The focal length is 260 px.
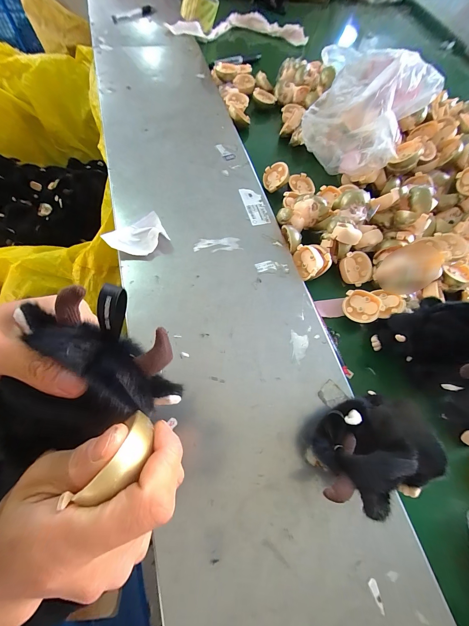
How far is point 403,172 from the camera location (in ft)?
1.445

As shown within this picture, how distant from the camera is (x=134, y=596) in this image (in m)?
0.631

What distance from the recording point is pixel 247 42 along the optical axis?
0.720 metres

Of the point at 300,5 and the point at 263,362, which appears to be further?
the point at 300,5

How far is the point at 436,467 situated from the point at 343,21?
4.819 ft

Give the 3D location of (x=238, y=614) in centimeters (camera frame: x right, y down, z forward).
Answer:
(0.3, 25.3, 21.7)

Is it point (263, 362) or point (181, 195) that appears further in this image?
point (181, 195)

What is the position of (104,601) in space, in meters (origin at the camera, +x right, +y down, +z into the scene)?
(-0.202, 0.447, 0.401)

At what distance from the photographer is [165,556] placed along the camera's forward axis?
0.226m

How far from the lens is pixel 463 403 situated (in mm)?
303

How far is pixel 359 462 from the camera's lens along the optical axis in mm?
226

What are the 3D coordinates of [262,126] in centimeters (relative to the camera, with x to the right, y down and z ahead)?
(6.0, -40.0, 55.7)

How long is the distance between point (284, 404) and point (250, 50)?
950 millimetres

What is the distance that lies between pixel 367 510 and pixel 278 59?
1.024 m

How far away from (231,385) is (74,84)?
0.964 metres

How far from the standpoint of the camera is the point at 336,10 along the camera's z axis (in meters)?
0.914

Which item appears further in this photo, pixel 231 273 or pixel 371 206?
pixel 371 206

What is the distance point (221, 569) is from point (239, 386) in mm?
157

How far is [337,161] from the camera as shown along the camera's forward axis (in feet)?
1.440

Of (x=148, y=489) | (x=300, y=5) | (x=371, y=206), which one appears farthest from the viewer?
(x=300, y=5)

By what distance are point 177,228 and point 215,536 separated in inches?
14.40

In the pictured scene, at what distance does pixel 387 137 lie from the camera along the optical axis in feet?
1.323

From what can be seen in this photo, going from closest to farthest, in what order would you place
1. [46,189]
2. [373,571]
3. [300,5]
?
[373,571]
[46,189]
[300,5]
